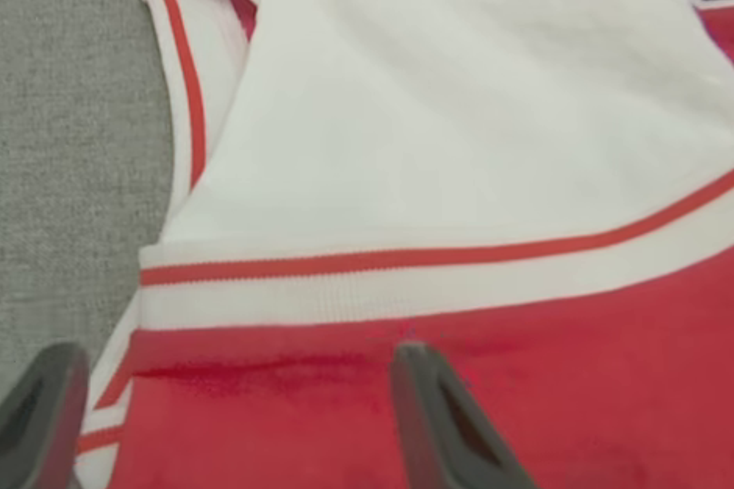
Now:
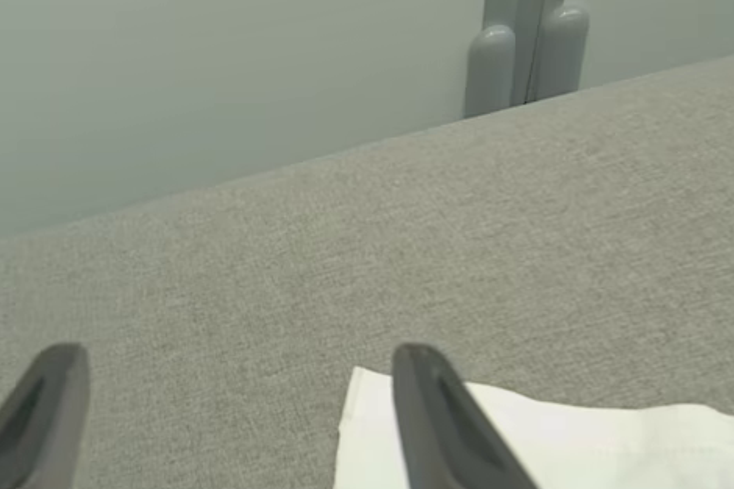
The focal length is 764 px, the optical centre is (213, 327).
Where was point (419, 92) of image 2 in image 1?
out of view
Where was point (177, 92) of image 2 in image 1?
out of view
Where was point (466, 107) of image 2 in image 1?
out of view
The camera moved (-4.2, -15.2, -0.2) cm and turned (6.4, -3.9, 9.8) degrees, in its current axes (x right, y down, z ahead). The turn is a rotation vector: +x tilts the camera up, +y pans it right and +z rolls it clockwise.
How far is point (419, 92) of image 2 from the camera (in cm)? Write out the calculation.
Same point in image 1: out of view, so can't triangulate
Estimated depth ≈ 67.1 cm
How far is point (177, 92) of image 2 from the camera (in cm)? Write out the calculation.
Same point in image 1: out of view, so can't triangulate
Estimated depth ≈ 62.5 cm
